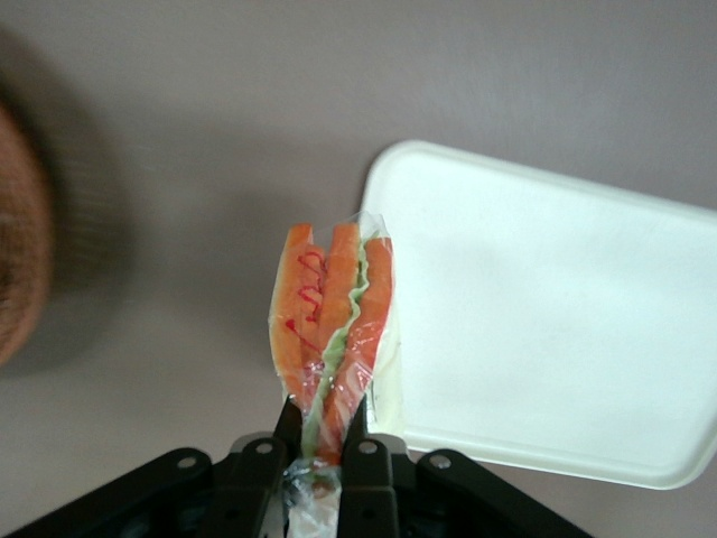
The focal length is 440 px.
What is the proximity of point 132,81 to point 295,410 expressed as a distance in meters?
0.281

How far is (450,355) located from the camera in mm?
383

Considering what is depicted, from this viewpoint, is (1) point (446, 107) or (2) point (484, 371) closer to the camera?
(1) point (446, 107)

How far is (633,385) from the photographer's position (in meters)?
0.398

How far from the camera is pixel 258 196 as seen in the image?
0.334 metres

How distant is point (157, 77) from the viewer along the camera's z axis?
0.997ft

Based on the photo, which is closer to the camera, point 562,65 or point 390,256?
point 390,256

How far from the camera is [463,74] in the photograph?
30.7 centimetres

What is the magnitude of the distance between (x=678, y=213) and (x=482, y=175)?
0.163 metres

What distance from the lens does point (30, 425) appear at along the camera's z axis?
403mm

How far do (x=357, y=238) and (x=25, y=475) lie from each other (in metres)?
0.454

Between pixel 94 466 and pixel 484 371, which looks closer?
pixel 484 371

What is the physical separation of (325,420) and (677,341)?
1.271ft

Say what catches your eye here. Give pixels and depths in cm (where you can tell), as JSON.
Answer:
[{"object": "tray", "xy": [559, 325], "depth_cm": 37.6}, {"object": "basket", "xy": [20, 237]}, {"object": "sandwich", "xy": [332, 325], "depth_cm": 15.0}]

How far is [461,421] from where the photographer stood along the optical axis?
40.8 cm

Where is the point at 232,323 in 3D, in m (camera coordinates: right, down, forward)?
(-0.110, 0.041, 0.371)

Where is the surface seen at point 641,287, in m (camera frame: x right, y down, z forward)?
(0.236, 0.011, 0.365)

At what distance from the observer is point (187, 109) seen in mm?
311
